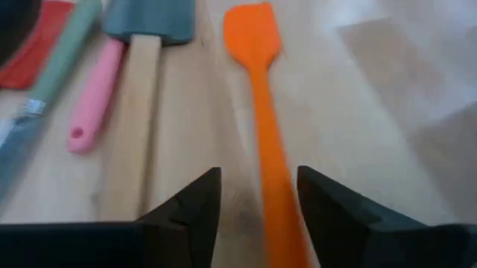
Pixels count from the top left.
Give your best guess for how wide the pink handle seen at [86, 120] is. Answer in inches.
~0.7 inches
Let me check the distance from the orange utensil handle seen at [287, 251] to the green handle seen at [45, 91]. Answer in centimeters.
~16.7 centimeters
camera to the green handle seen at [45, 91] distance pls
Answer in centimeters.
~14.9 centimeters
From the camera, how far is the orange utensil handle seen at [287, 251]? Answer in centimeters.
~9.9 centimeters
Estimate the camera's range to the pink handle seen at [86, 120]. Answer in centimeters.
~13.7 centimeters
